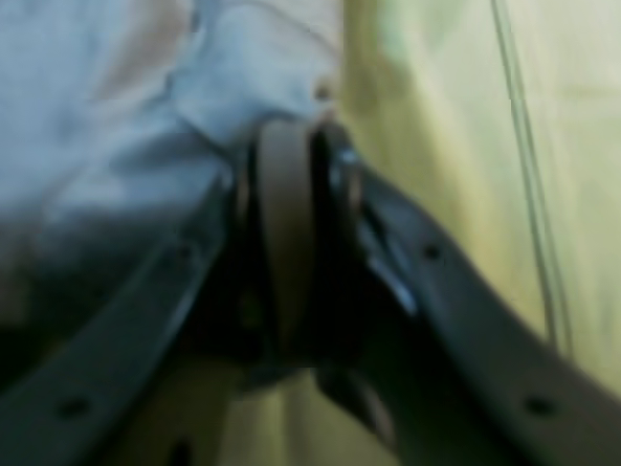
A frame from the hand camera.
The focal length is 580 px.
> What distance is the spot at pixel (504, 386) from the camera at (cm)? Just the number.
6.0
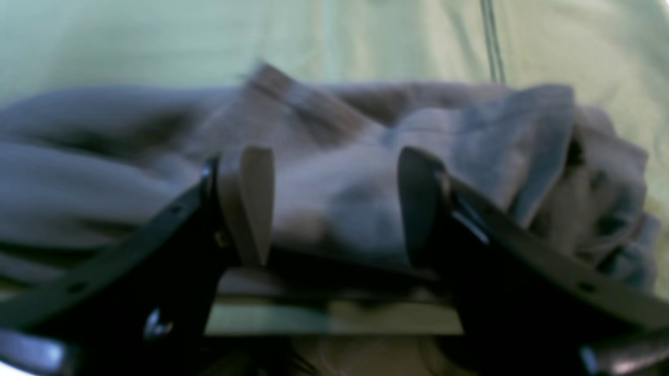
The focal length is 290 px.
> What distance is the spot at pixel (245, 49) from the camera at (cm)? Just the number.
22.4
